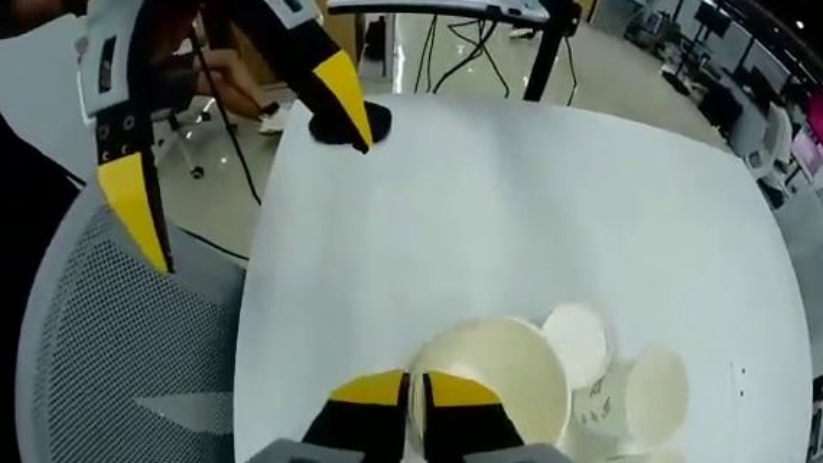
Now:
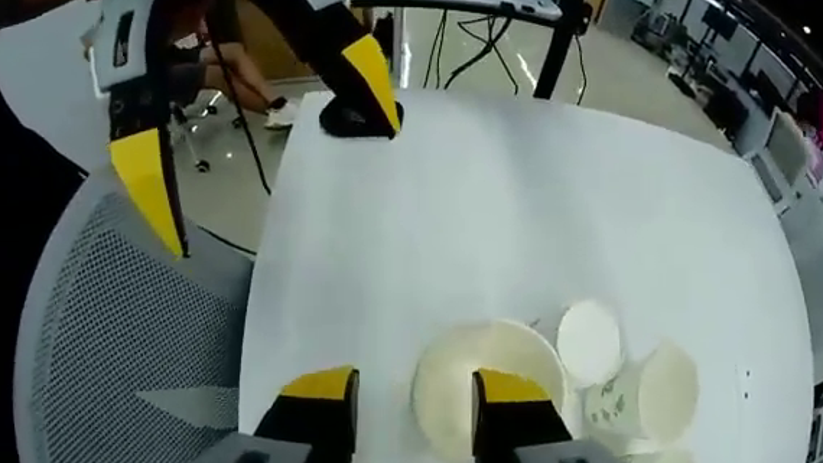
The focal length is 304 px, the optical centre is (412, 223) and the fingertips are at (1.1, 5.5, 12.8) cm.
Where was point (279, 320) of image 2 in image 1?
[270, 329]
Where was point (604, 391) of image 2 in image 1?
[592, 393]
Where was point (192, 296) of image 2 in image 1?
[187, 304]
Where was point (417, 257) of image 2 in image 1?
[406, 262]
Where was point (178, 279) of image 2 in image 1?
[172, 287]
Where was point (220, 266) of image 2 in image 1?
[213, 273]
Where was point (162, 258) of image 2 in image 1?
[156, 268]
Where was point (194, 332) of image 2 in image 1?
[189, 339]
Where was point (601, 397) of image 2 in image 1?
[589, 399]
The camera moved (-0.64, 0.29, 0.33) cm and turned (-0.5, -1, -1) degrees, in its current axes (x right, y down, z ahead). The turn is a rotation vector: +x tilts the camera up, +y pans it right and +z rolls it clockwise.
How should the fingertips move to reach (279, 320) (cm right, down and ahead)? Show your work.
In image 1: (270, 329)
Lens distortion: too large to triangulate
Depth by eye ≈ 22.5 cm
Right of the camera ≈ -11.0 cm
Down from the camera ≈ 8.1 cm
Offset = (right, down, depth) - fingertips = (-11.0, 8.1, 22.5) - (1.1, 5.5, 12.8) = (-12.1, 2.6, 9.7) cm
Is that point where the fingertips would close? no
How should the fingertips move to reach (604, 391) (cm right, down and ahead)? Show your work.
In image 1: (592, 393)
Lens distortion: too large to triangulate
Depth by eye ≈ 17.0 cm
Right of the camera ≈ 14.5 cm
Down from the camera ≈ 12.8 cm
Offset = (right, down, depth) - fingertips = (14.5, 12.8, 17.0) - (1.1, 5.5, 12.8) = (13.4, 7.3, 4.2) cm
Is that point where the fingertips would close? no
